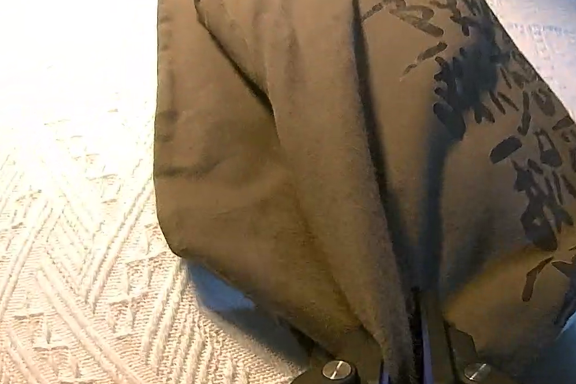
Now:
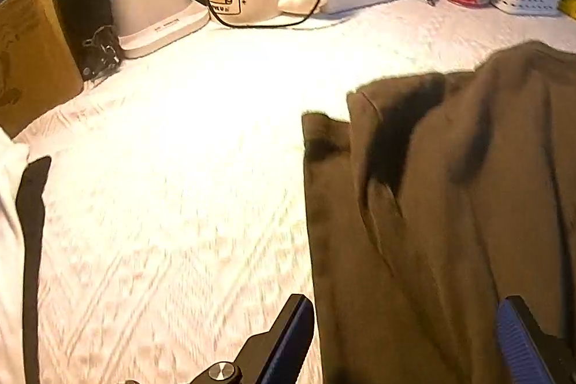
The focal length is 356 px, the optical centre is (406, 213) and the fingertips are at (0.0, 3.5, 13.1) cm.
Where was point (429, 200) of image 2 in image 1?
out of view
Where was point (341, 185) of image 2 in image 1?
[185, 3]
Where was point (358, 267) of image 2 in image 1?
[193, 44]
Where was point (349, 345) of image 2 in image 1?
[179, 87]
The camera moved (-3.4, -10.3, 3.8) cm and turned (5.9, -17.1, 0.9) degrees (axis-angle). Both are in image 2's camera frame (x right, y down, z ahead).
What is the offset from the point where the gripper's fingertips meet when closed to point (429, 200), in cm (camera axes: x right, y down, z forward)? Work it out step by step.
Same point in image 1: out of view, so can't triangulate
Depth ~ 17.0 cm
Right of the camera = (x - centre x) * depth / focal length = (429 - 406) * 17.0 / 356 = 1.1 cm
Down from the camera = (y - centre y) * depth / focal length = (200 - 213) * 17.0 / 356 = -0.6 cm
From the fingertips = (right, down, depth) - fingertips = (1.1, -0.6, 17.0) - (0.0, 3.5, 13.1) = (1.1, -4.1, 3.9) cm
Between the fingers? no
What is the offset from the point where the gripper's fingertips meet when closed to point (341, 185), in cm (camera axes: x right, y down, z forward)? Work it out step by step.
Same point in image 1: (185, 3)
Lens distortion: too large to triangulate
Depth ~ 18.8 cm
Right of the camera = (x - centre x) * depth / focal length = (341 - 406) * 18.8 / 356 = -3.4 cm
Down from the camera = (y - centre y) * depth / focal length = (185 - 213) * 18.8 / 356 = -1.5 cm
From the fingertips = (right, down, depth) - fingertips = (-3.4, -1.5, 18.8) - (0.0, 3.5, 13.1) = (-3.4, -5.0, 5.7) cm
Between the fingers? no
